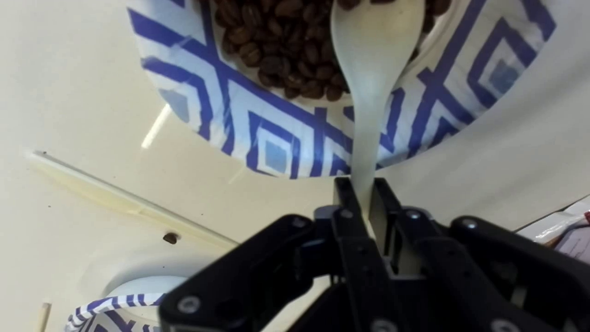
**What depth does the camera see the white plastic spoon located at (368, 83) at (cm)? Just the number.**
14.3

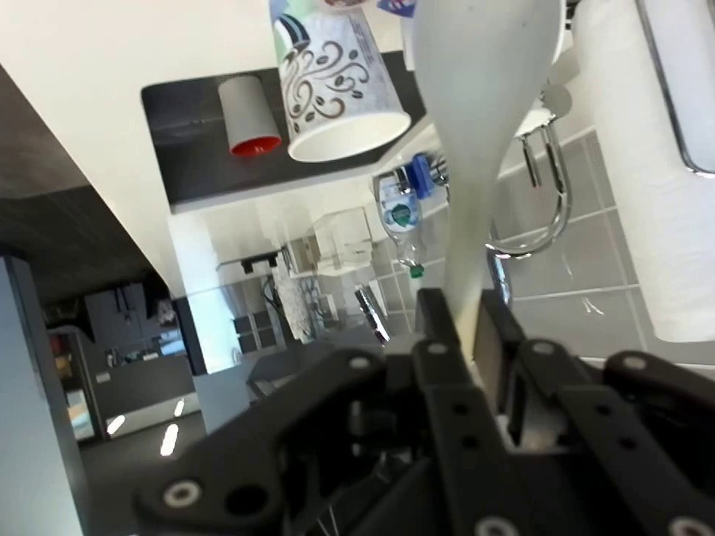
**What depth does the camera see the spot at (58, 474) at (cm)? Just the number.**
351.7

